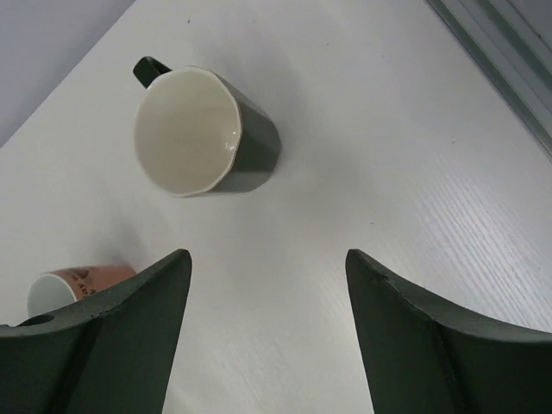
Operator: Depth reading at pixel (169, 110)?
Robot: 0.237 m or so.
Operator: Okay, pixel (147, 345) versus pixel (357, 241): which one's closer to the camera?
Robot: It looks like pixel (147, 345) is nearer.
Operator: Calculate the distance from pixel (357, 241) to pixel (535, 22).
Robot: I get 0.213 m.
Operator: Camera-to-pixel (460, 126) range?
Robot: About 0.266 m from the camera.
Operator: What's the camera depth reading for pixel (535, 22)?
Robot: 0.251 m or so.
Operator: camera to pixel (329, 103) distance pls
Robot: I'd estimate 0.299 m.
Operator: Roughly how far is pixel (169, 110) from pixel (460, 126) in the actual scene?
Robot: Around 0.223 m.
